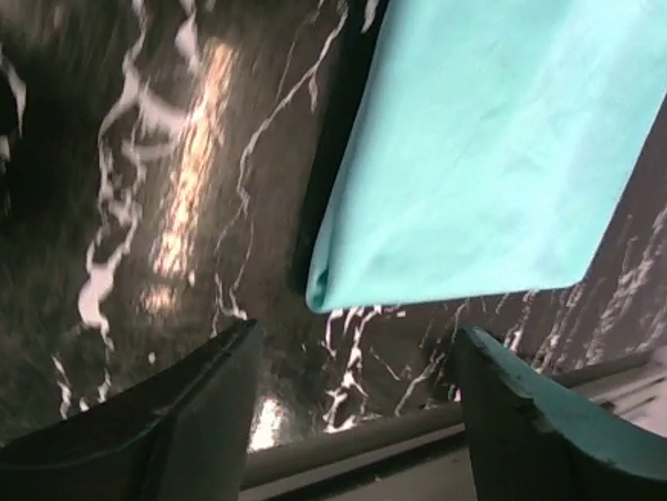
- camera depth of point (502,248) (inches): 11.7
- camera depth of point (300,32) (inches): 7.3
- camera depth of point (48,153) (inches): 6.0
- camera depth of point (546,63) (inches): 10.0
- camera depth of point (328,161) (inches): 8.5
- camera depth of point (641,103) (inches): 13.3
